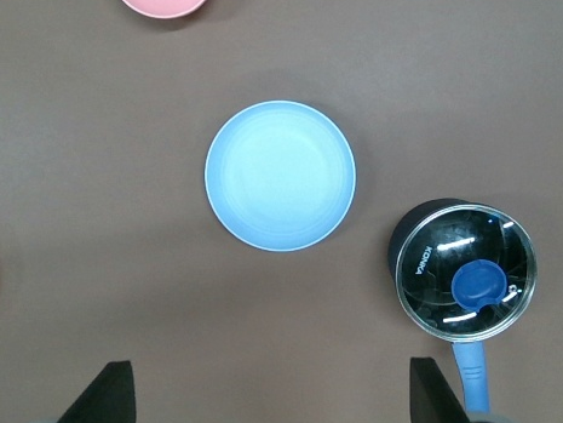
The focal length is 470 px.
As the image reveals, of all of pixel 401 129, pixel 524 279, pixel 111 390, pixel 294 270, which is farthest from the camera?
pixel 294 270

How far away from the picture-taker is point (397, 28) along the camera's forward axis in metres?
0.595

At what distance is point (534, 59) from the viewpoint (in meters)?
0.589

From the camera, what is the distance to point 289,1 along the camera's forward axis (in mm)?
599

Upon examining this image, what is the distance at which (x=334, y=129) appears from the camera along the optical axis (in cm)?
60.4

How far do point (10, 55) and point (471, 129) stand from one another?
2.054ft

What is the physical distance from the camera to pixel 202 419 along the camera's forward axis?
69.9 centimetres

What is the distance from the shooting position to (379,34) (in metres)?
0.598

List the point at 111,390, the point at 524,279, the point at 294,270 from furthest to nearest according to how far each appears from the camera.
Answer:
the point at 294,270
the point at 524,279
the point at 111,390

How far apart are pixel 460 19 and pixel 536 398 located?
0.540 metres

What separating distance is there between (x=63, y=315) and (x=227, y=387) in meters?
0.256

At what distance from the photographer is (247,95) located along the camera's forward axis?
2.046 feet

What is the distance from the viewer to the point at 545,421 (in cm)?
66.6

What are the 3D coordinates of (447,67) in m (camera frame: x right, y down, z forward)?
(0.218, -0.189, 0.599)

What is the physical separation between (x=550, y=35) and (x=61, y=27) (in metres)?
0.644

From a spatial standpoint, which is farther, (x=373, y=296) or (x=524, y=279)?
(x=373, y=296)

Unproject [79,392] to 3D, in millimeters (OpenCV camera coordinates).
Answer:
(-296, 265, 706)

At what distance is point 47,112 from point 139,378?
398mm

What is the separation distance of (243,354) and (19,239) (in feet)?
1.166

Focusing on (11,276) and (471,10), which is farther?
(11,276)

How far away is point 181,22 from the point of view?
2.013 feet

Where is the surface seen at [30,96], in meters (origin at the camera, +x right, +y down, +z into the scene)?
(-0.339, -0.156, 0.642)

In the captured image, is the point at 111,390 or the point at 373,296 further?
the point at 373,296
